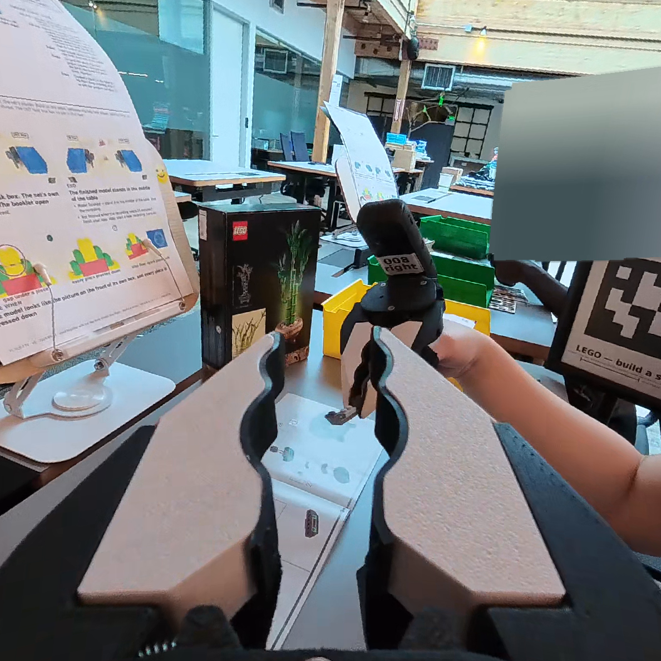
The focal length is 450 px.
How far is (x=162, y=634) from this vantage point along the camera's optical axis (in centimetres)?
5.9

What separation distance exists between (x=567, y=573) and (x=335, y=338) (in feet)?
2.49

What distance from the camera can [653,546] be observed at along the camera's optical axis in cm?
41.6

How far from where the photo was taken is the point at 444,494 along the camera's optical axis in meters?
0.07

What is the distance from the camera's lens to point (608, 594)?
0.194ft

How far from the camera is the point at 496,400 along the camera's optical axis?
447mm

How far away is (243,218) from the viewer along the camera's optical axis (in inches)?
24.48

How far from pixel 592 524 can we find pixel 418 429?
0.112ft

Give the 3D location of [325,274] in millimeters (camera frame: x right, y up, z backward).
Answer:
(-16, 154, -1302)

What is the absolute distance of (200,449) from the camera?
0.09 meters

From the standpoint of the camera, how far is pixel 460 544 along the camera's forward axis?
0.07 m

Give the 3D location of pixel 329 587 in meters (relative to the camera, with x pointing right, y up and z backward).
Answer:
(-0.001, -0.238, -0.391)

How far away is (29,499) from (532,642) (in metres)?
0.53

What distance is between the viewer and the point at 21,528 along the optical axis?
41.0 centimetres

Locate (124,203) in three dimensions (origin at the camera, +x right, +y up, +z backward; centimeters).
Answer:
(-25.1, 15.1, -56.5)
